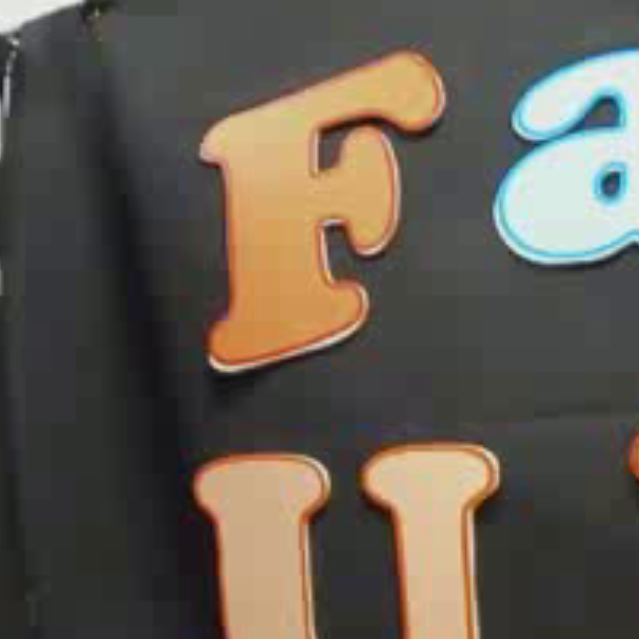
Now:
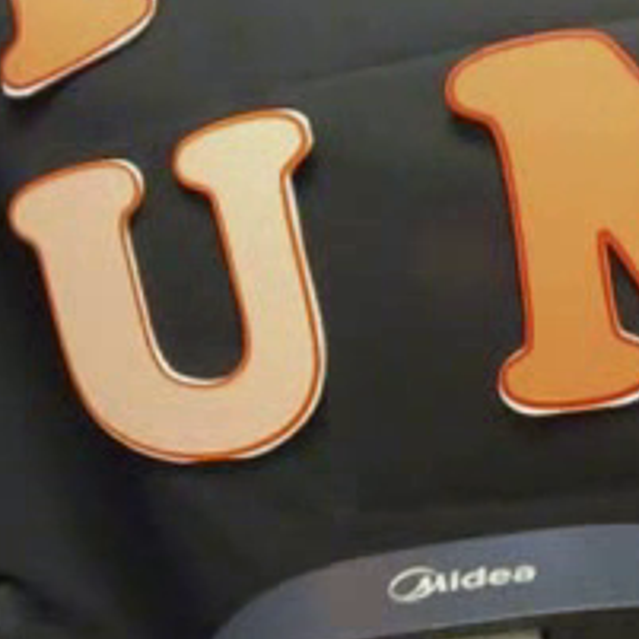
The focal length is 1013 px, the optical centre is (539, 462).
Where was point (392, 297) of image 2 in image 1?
[550, 638]
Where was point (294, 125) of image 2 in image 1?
[483, 463]
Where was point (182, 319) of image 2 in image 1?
[346, 621]
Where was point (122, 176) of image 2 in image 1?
[310, 474]
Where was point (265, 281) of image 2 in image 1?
[432, 603]
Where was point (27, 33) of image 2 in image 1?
[239, 308]
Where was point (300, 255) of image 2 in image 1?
[470, 587]
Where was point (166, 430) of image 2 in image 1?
out of view
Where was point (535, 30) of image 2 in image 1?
out of view
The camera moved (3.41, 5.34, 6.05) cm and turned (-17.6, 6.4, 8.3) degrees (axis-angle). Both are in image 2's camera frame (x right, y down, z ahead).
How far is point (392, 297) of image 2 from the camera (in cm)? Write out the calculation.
In image 1: (550, 638)
Lens distortion: too large to triangulate
Depth by eye ≈ 76.8 cm
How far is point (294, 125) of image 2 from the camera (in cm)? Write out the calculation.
In image 1: (483, 463)
Lens distortion: too large to triangulate
Depth by eye ≈ 75.4 cm
